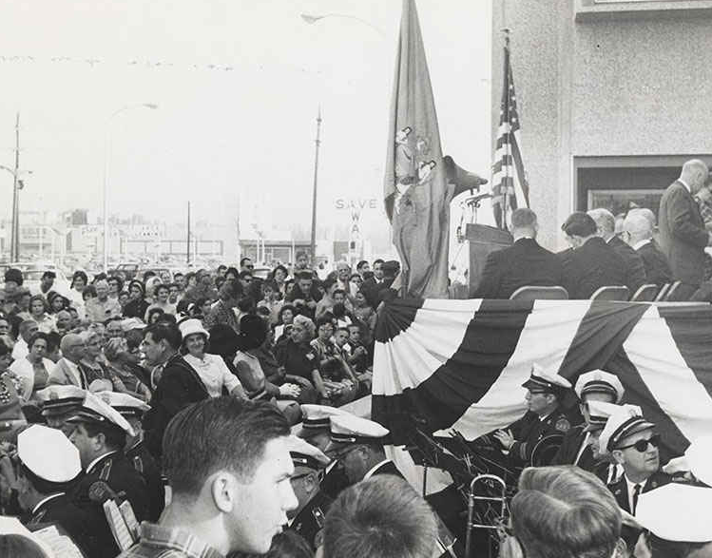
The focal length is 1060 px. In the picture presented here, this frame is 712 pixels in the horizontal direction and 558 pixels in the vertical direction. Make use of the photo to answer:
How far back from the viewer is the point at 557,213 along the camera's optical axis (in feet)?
15.6

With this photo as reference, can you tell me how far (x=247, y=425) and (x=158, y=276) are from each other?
4.33 meters

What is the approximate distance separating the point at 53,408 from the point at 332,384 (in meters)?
2.16

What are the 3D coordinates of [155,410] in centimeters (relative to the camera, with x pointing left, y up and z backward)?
(98, -64, -514)

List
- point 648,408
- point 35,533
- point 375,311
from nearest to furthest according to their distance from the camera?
1. point 35,533
2. point 648,408
3. point 375,311

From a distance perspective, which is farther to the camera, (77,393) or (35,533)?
(77,393)

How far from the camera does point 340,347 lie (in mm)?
6384

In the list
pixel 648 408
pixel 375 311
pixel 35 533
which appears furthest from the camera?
pixel 375 311

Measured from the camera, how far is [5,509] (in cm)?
461

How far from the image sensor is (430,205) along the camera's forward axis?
4.92 meters

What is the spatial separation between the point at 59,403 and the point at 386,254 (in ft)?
5.43

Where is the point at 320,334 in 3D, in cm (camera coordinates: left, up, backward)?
(21, -33, -643)

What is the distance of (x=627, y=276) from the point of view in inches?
182

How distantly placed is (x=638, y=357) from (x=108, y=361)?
316cm

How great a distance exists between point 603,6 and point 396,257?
4.68 ft

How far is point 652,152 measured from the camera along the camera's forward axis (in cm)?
465

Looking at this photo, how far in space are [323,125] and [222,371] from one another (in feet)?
4.64

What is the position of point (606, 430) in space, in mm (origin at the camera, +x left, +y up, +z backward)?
(-1009, -610, -4290)

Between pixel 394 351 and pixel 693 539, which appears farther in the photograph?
pixel 394 351

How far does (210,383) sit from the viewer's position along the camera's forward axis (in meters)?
5.47

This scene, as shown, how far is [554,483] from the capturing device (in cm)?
215

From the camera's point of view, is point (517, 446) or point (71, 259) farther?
point (71, 259)

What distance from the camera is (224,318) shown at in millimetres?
6201
